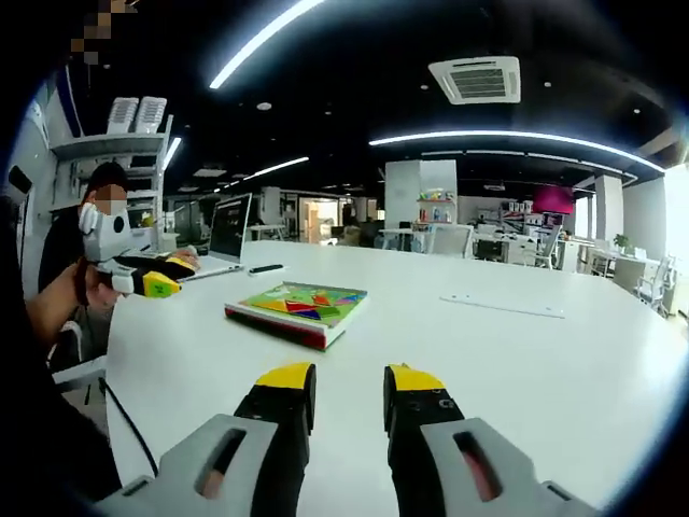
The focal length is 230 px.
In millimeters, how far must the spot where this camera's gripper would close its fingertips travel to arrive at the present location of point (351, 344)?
185

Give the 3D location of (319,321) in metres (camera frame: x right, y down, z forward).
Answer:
(-0.043, 0.088, 0.322)

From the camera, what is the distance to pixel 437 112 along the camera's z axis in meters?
2.657

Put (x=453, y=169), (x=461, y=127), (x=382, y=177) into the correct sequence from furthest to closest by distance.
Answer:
(x=382, y=177)
(x=453, y=169)
(x=461, y=127)

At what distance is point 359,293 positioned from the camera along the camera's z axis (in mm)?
441

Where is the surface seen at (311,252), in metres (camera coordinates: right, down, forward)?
(-0.186, -0.041, 1.127)

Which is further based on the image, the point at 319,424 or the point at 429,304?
the point at 429,304

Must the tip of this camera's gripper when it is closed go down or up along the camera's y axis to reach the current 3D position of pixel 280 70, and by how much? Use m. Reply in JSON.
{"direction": "up", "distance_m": 2.242}

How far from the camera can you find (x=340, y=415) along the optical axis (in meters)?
0.173

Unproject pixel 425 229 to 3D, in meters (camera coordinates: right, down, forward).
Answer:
(1.259, -0.507, 3.568)

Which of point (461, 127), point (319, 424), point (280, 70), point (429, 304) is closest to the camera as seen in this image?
point (319, 424)

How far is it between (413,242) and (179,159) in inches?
221.53

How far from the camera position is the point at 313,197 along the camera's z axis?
17.350 ft

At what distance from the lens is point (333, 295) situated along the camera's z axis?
1.419 ft

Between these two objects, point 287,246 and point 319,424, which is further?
point 287,246

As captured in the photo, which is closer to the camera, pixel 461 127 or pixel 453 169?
pixel 461 127

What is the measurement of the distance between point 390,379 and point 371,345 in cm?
21.0

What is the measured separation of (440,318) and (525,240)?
293.5 centimetres

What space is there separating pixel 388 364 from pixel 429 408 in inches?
7.80

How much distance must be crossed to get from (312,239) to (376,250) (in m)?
4.311

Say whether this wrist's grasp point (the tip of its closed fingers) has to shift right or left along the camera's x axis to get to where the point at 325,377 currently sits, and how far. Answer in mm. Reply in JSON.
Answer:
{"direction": "left", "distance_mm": 37}

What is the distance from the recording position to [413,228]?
3840 millimetres

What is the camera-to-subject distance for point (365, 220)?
5.474 m

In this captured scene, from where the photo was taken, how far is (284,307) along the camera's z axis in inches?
14.58

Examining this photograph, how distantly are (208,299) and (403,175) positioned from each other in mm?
5443

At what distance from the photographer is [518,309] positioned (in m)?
0.374

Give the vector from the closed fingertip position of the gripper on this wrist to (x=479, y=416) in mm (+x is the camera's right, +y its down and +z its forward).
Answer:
(111, 90, 22)
